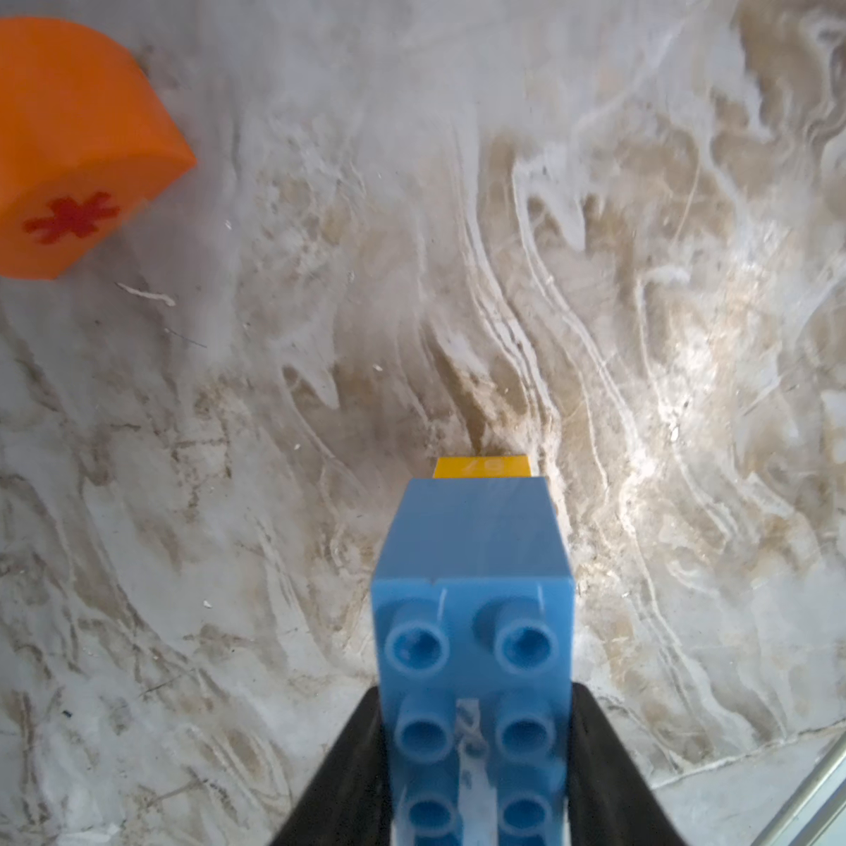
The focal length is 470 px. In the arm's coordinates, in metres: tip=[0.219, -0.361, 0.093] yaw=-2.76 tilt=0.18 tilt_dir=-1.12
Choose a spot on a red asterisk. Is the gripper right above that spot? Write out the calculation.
Red asterisk: pixel (72, 218)
Where the gripper would land: (481, 707)
Error right in the image ≈ -0.113 m
Error up in the image ≈ 0.094 m
Image right, in the arm's axes = (cos(yaw), sin(yaw)) = (cos(-2.76), sin(-2.76)) = (-0.928, -0.372)
Image up, in the arm's axes = (-sin(yaw), cos(yaw)) = (0.372, -0.928)
Move = error right × image right + error up × image up = -0.113 × (-0.928, -0.372) + 0.094 × (0.372, -0.928) = (0.140, -0.045) m
Target = tip + move = (0.219, -0.361) + (0.140, -0.045) = (0.359, -0.406) m
Length of the move = √(0.140² + (-0.045)²) = 0.147 m
Lined up (within 0.02 m)? 0.147 ≥ 0.02, so no
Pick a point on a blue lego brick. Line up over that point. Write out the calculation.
Blue lego brick: pixel (471, 583)
Where the gripper would land: (481, 707)
Error right in the image ≈ -0.001 m
Error up in the image ≈ 0.034 m
Image right, in the arm's axes = (cos(yaw), sin(yaw)) = (cos(-2.76), sin(-2.76)) = (-0.928, -0.372)
Image up, in the arm's axes = (-sin(yaw), cos(yaw)) = (0.372, -0.928)
Move = error right × image right + error up × image up = -0.001 × (-0.928, -0.372) + 0.034 × (0.372, -0.928) = (0.014, -0.031) m
Target = tip + move = (0.219, -0.361) + (0.014, -0.031) = (0.233, -0.392) m
Length of the move = √(0.014² + (-0.031)²) = 0.034 m
Lined up before the move (within 0.02 m)? 0.034 ≥ 0.02, so no
